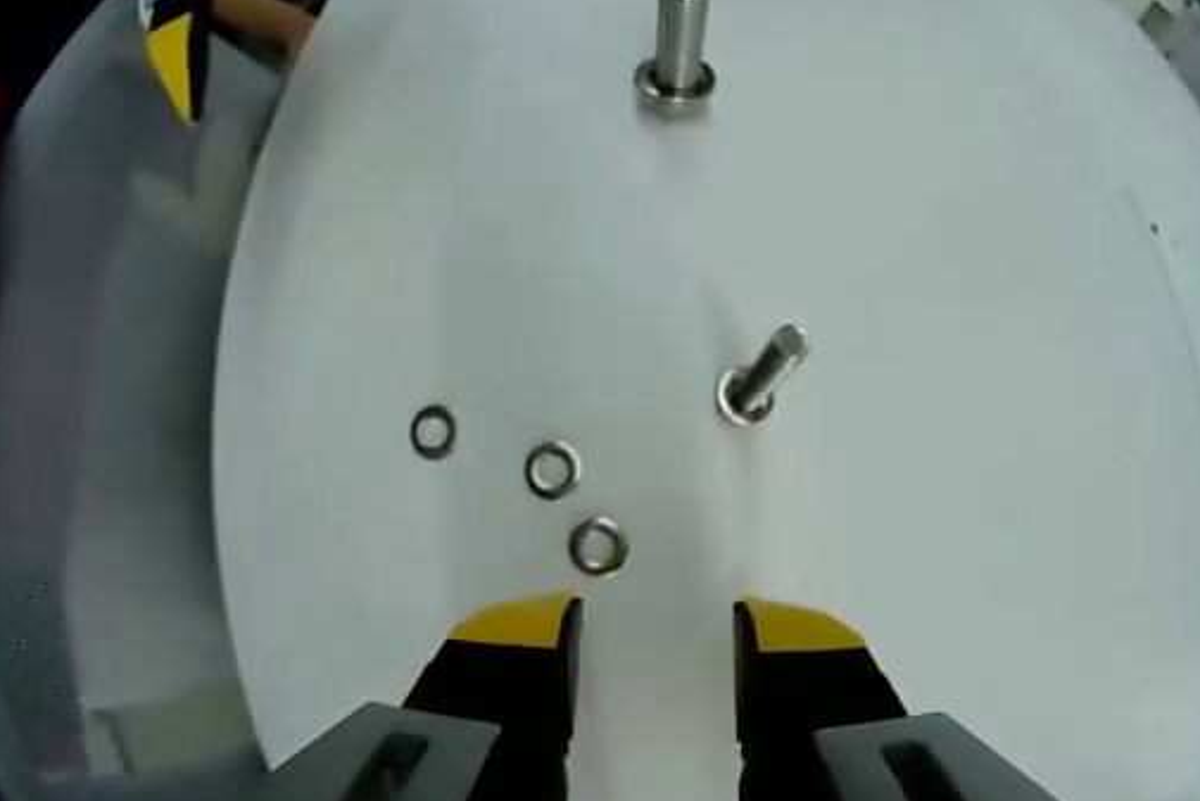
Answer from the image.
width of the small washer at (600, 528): 0.8 inches
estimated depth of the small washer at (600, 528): 6.3 inches
